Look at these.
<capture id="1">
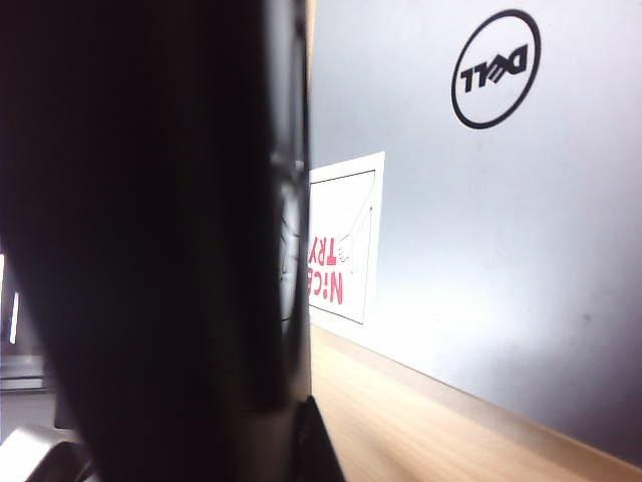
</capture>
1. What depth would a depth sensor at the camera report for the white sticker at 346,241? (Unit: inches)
9.6 inches.
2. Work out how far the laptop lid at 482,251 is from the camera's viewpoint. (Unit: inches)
6.3 inches.
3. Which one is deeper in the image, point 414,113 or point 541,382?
Point 414,113.
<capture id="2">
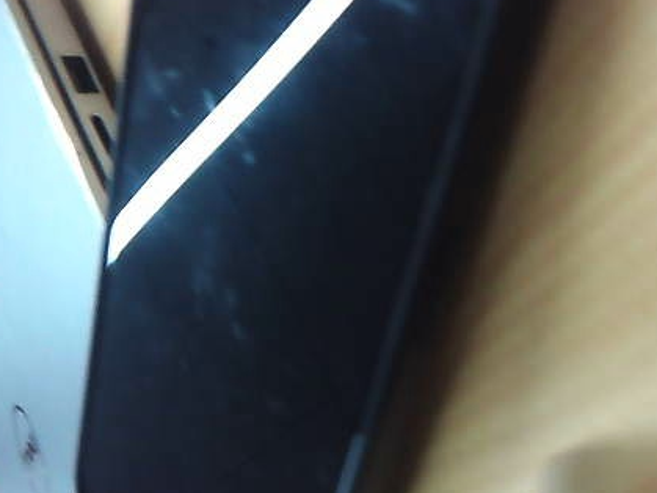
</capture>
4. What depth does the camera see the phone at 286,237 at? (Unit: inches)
4.5 inches.
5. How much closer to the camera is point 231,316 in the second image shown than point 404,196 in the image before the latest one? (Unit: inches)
2.9 inches.
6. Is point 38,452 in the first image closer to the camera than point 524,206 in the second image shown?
No.
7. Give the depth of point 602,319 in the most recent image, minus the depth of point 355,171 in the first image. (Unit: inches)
-5.9 inches.
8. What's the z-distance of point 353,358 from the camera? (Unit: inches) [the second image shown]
4.3 inches.
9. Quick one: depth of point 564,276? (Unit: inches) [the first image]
5.2 inches.
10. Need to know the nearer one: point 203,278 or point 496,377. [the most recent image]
Point 496,377.
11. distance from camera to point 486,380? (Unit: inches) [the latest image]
4.3 inches.
